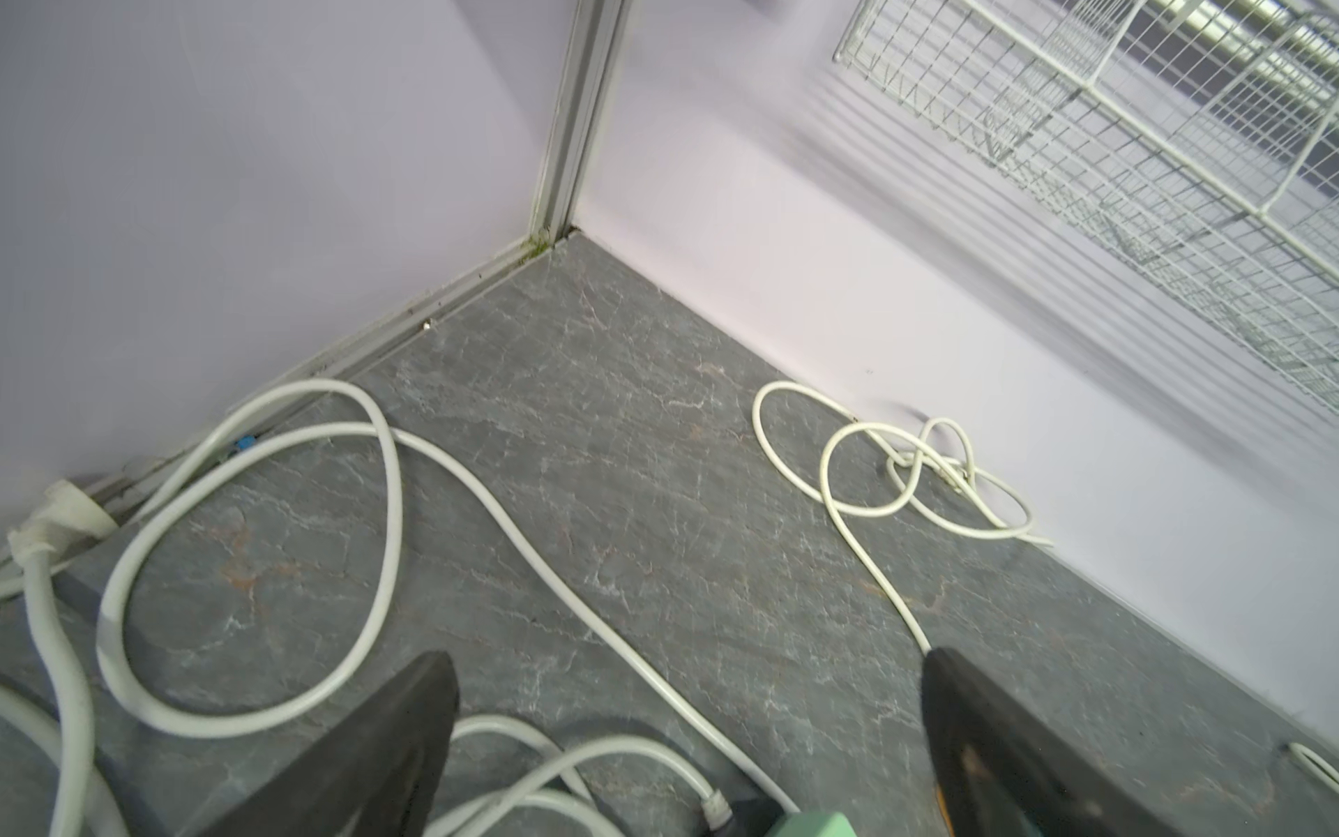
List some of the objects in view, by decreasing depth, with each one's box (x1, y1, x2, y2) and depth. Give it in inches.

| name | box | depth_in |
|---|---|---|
| white cable | [752, 381, 1051, 654] | 20.6 |
| white plastic plug | [702, 790, 732, 832] | 10.1 |
| white cable | [451, 715, 593, 803] | 9.4 |
| white cable | [455, 735, 719, 837] | 8.6 |

